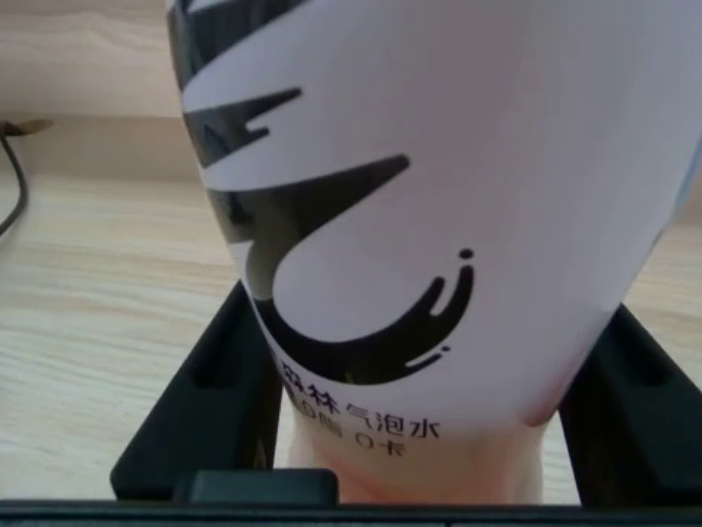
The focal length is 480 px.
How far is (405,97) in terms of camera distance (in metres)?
0.047

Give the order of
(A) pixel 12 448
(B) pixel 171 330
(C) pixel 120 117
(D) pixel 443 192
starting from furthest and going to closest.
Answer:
1. (C) pixel 120 117
2. (B) pixel 171 330
3. (A) pixel 12 448
4. (D) pixel 443 192

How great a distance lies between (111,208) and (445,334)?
14.00 inches

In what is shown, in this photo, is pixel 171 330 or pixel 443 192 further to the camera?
pixel 171 330

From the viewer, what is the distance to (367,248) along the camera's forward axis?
0.191ft

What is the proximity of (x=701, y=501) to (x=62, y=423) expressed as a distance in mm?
237

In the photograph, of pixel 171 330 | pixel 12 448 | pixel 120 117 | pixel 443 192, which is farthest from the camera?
pixel 120 117

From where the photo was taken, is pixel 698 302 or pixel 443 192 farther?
pixel 698 302

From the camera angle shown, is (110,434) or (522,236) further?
(110,434)

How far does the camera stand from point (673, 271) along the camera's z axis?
254mm

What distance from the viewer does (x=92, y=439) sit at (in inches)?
8.21

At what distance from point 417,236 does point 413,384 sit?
2.4 centimetres

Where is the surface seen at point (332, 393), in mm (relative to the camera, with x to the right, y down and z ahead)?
(-3, 20, 75)

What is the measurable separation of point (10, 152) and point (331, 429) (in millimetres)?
485

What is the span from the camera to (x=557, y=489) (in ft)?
0.557

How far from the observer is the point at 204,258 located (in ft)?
0.985

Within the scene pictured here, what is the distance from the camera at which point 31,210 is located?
1.218ft

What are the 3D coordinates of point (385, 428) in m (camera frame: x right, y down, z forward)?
(0.005, 0.026, 0.075)

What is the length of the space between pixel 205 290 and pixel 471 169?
247 millimetres

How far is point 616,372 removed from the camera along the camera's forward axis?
7.8 cm

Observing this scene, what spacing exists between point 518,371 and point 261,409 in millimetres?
44

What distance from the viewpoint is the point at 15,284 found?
0.300 metres

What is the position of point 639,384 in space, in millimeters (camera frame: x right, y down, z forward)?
(48, 20, 77)
